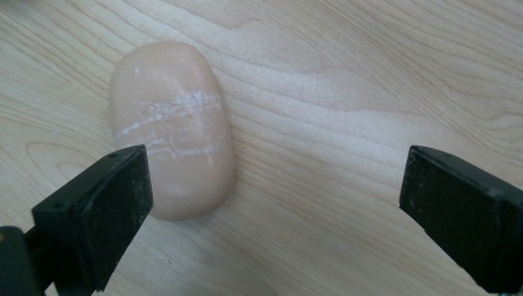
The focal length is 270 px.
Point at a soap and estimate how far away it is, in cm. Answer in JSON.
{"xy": [168, 115], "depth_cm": 12.6}
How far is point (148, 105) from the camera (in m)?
0.126
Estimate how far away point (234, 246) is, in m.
0.152
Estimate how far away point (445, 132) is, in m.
0.150
